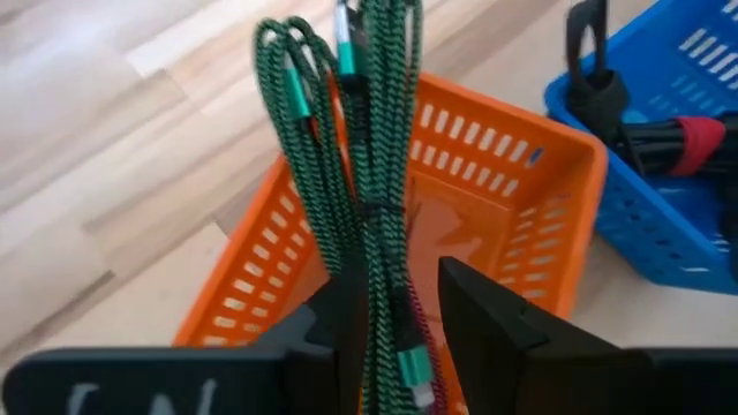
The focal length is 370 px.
How much should the end effector move right or left, up or down, and forward or back to get to the orange basket at pixel column 507, row 186 in mm?

56mm to the right, 5mm up, 78mm forward

